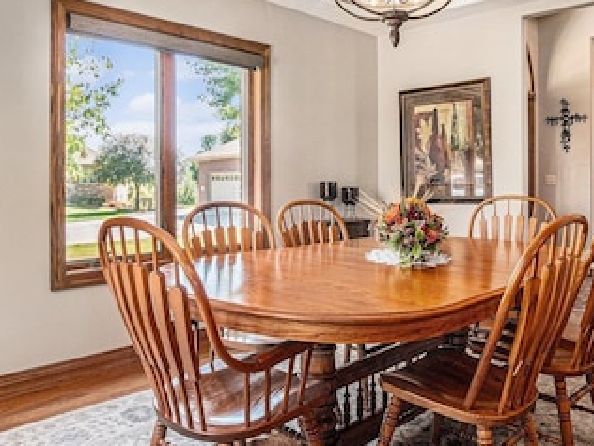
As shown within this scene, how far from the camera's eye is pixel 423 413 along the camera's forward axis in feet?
8.22

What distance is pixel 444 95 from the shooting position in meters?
4.72

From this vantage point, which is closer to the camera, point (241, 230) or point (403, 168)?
point (241, 230)

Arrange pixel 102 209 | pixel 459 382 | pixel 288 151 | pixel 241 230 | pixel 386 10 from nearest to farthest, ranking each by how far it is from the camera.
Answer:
1. pixel 459 382
2. pixel 386 10
3. pixel 241 230
4. pixel 102 209
5. pixel 288 151

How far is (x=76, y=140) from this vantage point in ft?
10.7

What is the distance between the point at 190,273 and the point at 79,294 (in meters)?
2.18

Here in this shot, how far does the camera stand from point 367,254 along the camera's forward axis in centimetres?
251

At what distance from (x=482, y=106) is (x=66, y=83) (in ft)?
10.2

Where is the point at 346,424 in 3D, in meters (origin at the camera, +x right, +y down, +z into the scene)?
(0.19, 0.74, 2.15)

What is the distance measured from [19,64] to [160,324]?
2106 millimetres

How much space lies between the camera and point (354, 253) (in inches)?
103

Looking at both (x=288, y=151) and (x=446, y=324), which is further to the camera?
(x=288, y=151)

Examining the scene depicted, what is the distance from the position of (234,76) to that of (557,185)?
3770 millimetres

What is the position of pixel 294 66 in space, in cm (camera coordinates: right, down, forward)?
(-2, -125, 442)

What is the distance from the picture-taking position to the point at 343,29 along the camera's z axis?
483 cm

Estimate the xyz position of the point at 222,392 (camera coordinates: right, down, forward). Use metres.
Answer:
(-0.23, 0.52, 1.81)

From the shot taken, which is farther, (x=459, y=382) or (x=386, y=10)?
(x=386, y=10)

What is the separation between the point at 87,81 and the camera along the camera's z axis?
329 centimetres

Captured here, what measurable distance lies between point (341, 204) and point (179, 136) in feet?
5.48

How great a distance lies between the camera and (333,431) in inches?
79.6

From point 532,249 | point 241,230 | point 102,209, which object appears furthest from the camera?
point 102,209

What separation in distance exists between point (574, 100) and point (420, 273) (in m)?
4.72

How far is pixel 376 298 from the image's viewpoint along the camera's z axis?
65.4 inches
